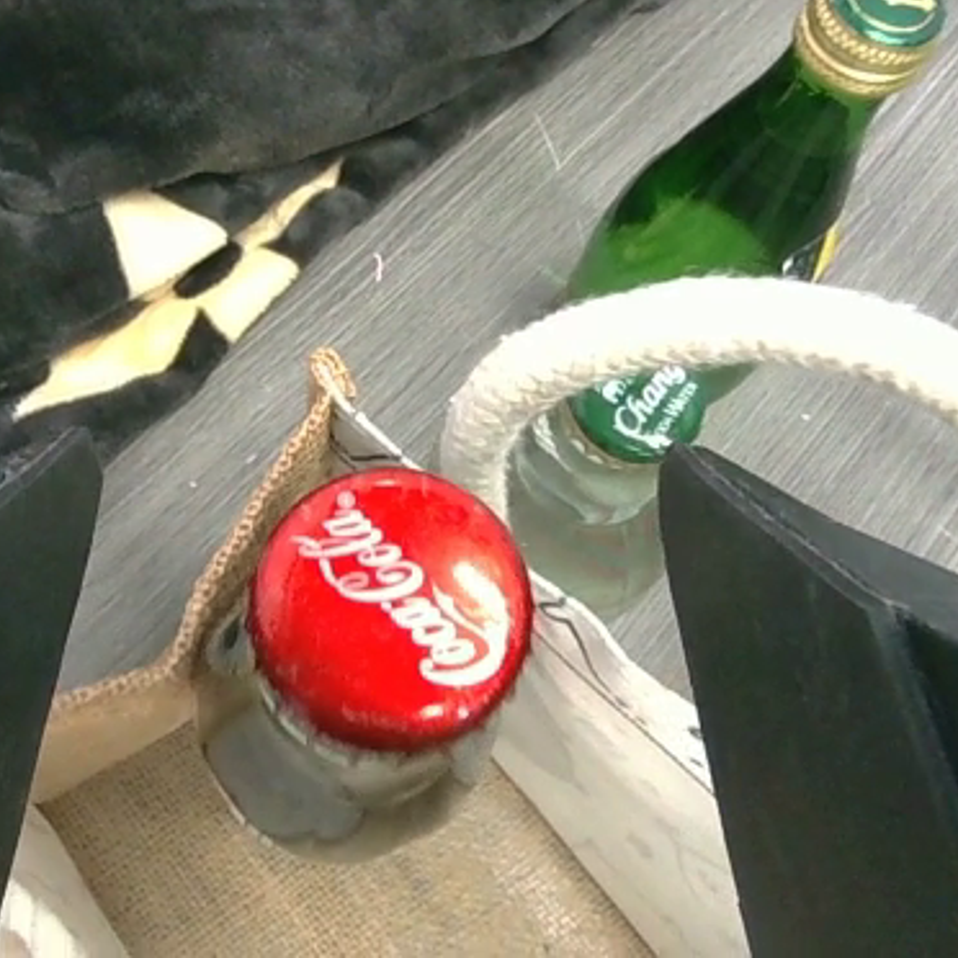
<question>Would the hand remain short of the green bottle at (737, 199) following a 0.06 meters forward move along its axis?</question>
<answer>yes</answer>
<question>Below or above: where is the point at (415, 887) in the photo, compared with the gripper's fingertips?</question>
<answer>below</answer>
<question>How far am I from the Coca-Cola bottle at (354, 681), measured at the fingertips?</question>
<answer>0.061 meters</answer>
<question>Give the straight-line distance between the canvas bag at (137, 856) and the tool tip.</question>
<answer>0.211 meters</answer>
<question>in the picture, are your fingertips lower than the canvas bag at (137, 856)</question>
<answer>no</answer>
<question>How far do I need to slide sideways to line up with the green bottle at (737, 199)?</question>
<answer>0.089 meters right</answer>
